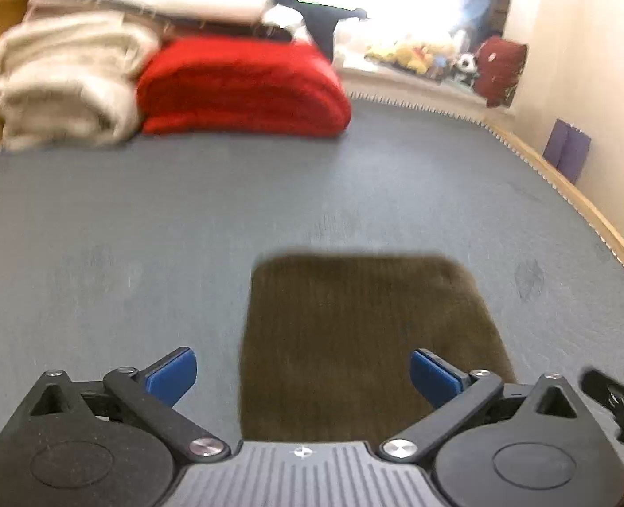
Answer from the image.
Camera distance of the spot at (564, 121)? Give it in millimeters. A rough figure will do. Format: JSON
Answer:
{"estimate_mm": 1156}
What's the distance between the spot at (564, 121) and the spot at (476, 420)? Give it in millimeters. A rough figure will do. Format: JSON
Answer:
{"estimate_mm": 1731}
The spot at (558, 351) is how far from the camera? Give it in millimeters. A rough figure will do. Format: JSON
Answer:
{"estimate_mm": 398}
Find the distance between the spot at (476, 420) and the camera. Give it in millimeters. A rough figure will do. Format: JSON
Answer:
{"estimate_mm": 73}
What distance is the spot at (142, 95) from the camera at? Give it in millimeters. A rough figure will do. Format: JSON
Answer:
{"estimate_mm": 699}
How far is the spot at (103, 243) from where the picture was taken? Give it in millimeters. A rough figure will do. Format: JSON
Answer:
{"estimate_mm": 463}
